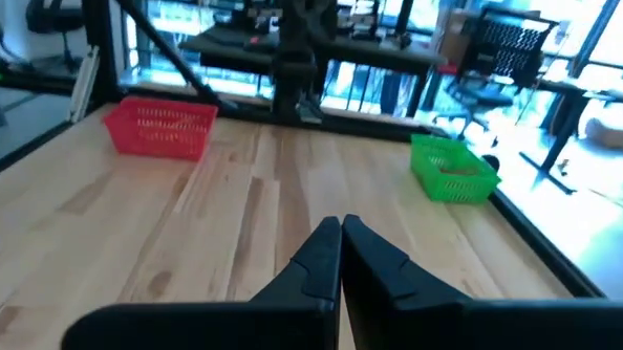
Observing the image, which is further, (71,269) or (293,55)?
(293,55)

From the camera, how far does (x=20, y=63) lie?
2.295 ft

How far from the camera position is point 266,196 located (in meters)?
0.489

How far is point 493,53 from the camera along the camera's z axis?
7.108 feet

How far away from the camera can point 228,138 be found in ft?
2.067

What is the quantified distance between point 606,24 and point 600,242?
2839 mm

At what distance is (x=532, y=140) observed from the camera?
139.00 inches

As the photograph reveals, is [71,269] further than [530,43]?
No

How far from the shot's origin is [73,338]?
3.6 cm

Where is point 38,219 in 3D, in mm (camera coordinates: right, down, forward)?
(-302, 49, 372)

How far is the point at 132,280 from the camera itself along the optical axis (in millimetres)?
326

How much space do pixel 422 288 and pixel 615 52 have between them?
16.742ft

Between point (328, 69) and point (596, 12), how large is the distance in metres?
4.179

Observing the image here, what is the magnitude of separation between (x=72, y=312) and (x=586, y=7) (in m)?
4.909

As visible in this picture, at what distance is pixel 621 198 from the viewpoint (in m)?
2.769

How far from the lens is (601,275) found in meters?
1.837

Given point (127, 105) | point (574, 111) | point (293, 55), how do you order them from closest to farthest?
1. point (127, 105)
2. point (293, 55)
3. point (574, 111)

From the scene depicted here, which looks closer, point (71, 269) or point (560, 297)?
point (71, 269)

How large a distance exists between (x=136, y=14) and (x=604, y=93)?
9.916 ft

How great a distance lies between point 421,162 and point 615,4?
4488mm

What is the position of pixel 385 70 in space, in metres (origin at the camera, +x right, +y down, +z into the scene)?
(0.220, -0.311, 1.009)

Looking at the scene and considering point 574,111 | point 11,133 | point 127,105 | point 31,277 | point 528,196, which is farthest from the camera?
point 574,111

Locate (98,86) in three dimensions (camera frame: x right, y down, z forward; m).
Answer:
(-0.418, -0.174, 0.659)
